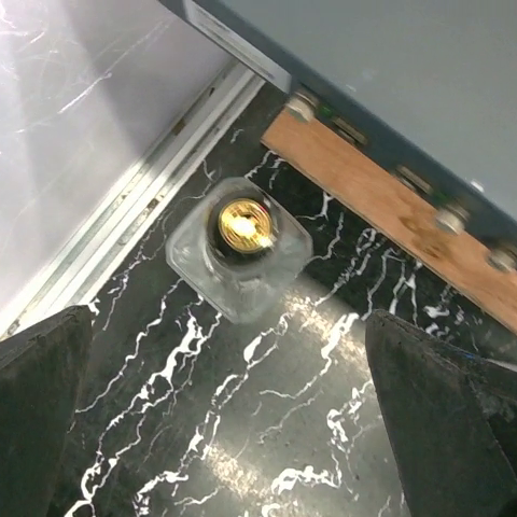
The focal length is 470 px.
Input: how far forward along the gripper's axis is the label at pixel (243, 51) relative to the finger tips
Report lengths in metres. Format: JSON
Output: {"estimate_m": 0.087}
